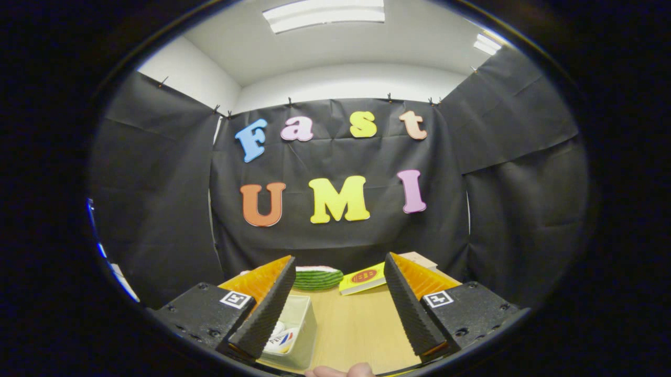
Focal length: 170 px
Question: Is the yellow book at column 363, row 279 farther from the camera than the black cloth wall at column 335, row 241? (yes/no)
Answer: No

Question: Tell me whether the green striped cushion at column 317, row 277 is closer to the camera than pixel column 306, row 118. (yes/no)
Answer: Yes

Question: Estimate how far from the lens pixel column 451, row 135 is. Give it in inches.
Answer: 40.3 inches

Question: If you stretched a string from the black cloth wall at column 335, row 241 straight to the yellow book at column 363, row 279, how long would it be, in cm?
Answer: 32.3 centimeters

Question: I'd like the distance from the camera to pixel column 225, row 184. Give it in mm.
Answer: 931 millimeters

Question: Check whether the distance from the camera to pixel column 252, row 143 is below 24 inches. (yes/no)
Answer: No

